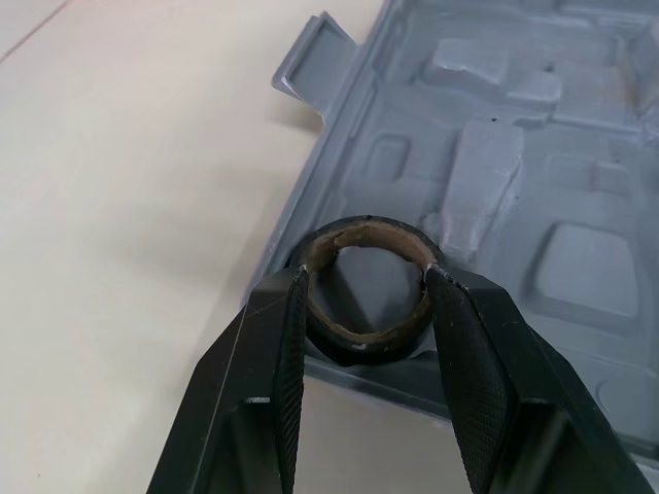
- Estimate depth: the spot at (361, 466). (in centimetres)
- Roughly 8.1 cm from the viewpoint.
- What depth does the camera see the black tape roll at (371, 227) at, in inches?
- 4.6 in.
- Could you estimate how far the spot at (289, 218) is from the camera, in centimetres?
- The spot at (289, 218) sits about 11.5 cm away.
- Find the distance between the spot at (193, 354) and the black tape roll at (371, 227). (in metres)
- About 0.063 m.
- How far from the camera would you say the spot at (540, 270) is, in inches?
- Roughly 4.5 in from the viewpoint.
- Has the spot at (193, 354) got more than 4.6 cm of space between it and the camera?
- yes
